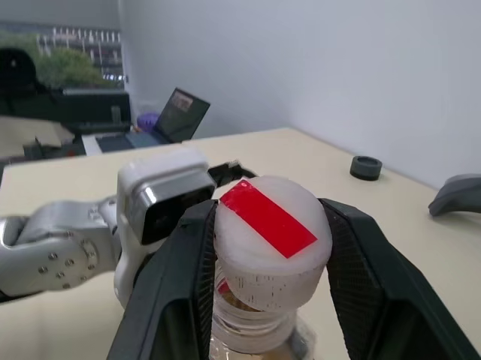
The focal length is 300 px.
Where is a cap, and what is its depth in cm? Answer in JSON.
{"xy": [271, 240], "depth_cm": 8.4}
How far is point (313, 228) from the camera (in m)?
0.087
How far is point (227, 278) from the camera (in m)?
0.092
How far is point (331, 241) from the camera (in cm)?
8.7
